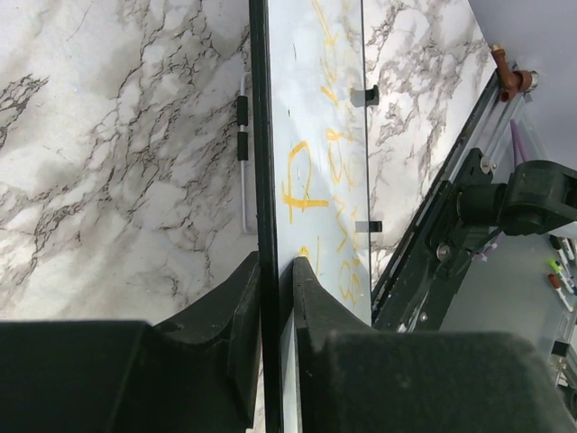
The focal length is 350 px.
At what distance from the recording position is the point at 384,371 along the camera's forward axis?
0.032 metres

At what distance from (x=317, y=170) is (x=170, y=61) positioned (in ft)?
0.640

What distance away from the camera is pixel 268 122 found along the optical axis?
0.123 m

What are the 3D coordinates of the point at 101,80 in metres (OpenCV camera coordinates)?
(-0.145, -0.107, 0.268)

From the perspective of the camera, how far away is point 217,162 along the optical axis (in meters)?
0.322

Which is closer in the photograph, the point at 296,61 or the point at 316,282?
the point at 316,282

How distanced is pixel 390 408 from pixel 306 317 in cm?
5.3

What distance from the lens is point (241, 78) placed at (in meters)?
0.335

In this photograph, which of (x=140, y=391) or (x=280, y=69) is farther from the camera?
(x=280, y=69)

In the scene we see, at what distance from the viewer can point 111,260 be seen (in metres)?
0.273

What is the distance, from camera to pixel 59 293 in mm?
254

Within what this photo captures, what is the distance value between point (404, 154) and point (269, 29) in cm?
38.4

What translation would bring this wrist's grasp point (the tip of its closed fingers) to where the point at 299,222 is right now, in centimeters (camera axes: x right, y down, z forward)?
(1.0, -1.8, 0.2)

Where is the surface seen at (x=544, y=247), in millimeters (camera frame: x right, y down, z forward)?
(524, 55, 721)

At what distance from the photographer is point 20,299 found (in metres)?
0.241

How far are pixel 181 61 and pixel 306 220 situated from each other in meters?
0.222

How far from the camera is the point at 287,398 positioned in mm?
122

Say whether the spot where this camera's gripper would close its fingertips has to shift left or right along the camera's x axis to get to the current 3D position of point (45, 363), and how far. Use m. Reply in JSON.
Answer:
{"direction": "left", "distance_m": 0.016}

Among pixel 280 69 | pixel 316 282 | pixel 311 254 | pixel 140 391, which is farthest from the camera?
pixel 311 254

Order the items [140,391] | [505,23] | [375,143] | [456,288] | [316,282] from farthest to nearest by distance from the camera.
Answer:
[505,23]
[456,288]
[375,143]
[316,282]
[140,391]

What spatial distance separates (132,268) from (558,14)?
2.293 ft

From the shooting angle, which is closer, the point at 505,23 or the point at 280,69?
the point at 280,69

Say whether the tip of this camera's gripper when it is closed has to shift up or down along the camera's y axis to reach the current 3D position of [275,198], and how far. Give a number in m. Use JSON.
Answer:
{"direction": "up", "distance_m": 0.026}

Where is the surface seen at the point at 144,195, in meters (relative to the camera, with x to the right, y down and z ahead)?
(-0.119, -0.021, 0.287)

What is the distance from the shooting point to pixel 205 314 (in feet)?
0.275

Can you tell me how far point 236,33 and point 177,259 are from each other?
0.217 metres

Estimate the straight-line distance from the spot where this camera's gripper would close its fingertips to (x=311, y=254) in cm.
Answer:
2.3
